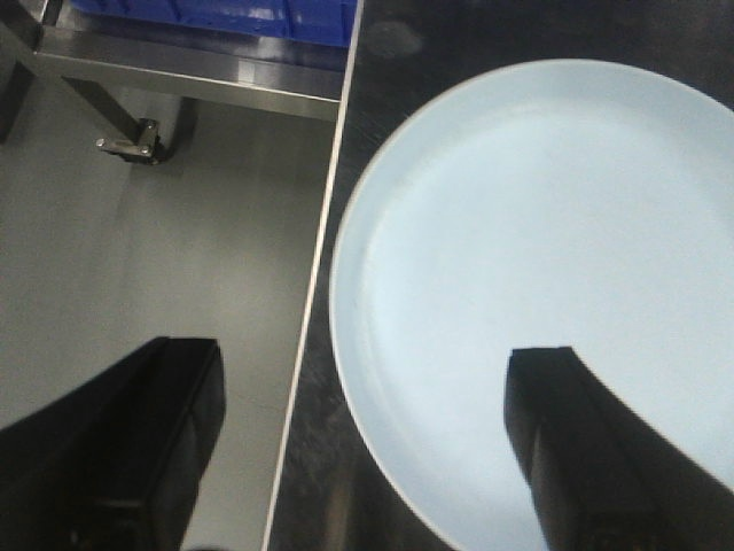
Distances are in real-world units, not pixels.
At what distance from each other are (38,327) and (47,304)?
1.70 inches

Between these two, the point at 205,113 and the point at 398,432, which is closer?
the point at 398,432

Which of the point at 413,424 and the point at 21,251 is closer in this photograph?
the point at 413,424

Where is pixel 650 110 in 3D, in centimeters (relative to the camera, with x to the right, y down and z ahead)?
(11.6, -5.4, 22.3)

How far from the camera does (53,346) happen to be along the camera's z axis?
3.376 feet

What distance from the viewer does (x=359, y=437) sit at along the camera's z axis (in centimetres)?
20.3

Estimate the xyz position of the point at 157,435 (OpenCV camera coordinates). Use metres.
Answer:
(-0.030, 0.028, 0.087)

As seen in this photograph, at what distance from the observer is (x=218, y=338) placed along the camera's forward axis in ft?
3.372

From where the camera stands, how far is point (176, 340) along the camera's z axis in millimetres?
108

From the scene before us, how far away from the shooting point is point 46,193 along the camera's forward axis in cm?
110.4

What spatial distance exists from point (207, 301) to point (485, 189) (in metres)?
0.890

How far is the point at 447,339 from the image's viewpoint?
0.210 meters

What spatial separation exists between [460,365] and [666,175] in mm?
110

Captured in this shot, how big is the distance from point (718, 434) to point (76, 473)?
0.686ft

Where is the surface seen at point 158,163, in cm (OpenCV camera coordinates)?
(-37.6, -16.9, 111.2)

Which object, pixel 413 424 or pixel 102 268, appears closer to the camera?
pixel 413 424

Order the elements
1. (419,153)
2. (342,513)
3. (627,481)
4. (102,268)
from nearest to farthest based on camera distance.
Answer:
1. (627,481)
2. (342,513)
3. (419,153)
4. (102,268)

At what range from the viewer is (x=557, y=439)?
8.7 cm

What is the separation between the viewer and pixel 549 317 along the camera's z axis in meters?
0.209

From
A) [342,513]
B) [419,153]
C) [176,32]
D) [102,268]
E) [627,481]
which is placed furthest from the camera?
[102,268]

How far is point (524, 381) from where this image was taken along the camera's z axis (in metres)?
0.101

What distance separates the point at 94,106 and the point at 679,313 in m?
0.838

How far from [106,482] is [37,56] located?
747 mm
